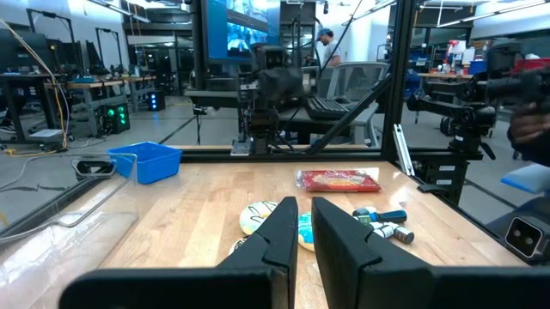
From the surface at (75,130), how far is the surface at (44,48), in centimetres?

Roughly 112.6 cm in a straight line.

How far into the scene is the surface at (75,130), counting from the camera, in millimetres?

4030 mm from the camera.

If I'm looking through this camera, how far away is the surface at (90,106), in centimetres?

396.3 cm.

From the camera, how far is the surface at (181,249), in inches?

Roughly 15.4 in.

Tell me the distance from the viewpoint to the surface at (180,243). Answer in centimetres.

Roughly 40.5 cm.

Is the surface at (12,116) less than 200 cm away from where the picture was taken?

Nope

